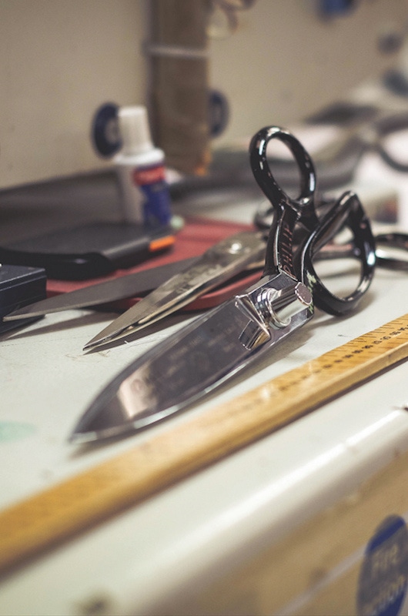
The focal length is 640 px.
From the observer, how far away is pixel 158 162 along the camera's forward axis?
58cm

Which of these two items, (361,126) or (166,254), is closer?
(166,254)

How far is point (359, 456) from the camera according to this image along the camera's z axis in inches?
11.2

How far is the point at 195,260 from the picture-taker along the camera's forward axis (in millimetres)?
471

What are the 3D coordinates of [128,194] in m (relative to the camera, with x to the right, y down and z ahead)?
(-0.07, -0.10, 0.59)

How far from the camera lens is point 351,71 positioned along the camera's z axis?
910mm

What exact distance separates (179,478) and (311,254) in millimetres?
200

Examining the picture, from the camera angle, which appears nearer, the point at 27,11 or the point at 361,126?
the point at 27,11

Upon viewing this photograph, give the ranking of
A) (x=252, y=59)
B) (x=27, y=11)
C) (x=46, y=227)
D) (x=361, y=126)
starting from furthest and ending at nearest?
(x=361, y=126) → (x=252, y=59) → (x=46, y=227) → (x=27, y=11)

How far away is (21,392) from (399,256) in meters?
0.34

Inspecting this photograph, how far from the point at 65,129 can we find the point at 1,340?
0.87 ft

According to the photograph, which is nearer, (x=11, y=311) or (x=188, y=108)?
(x=11, y=311)

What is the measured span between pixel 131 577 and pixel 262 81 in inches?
26.8

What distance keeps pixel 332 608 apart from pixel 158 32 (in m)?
0.55

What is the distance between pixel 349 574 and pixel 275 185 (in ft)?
0.79

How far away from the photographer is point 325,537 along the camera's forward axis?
28cm

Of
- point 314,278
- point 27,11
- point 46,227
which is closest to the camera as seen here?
point 314,278

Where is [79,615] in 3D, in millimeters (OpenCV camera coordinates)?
(-40, 99, 206)

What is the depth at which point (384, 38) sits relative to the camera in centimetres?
95

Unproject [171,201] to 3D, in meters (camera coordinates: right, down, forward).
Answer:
(-0.04, -0.13, 0.78)

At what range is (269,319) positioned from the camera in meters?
0.35

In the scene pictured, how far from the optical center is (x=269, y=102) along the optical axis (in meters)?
0.81

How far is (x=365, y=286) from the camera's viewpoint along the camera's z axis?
44 cm
